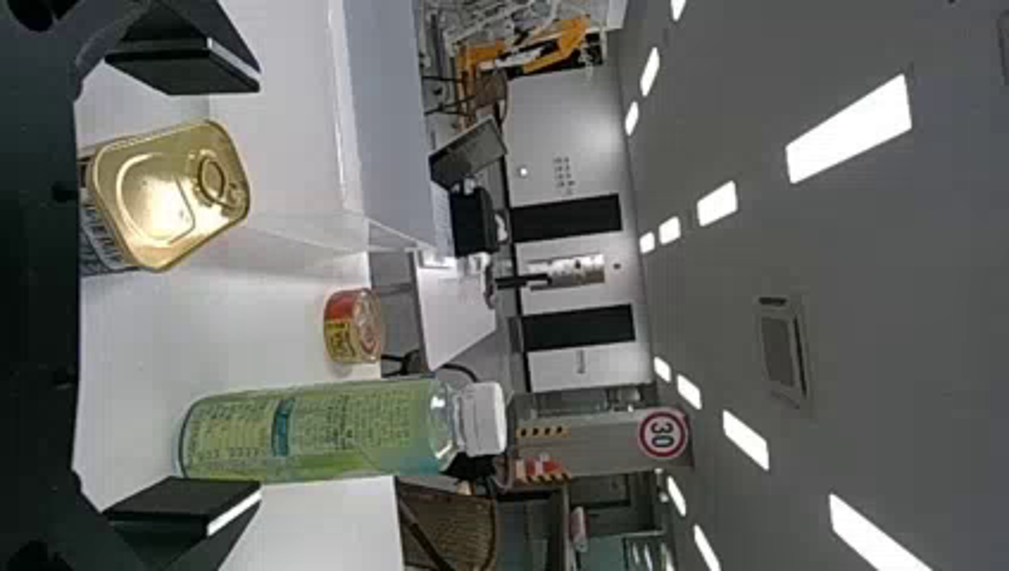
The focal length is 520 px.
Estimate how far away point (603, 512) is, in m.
6.169
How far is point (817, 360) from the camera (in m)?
3.306
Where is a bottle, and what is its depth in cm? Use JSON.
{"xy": [365, 429], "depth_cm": 27.5}
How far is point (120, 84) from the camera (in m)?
0.287
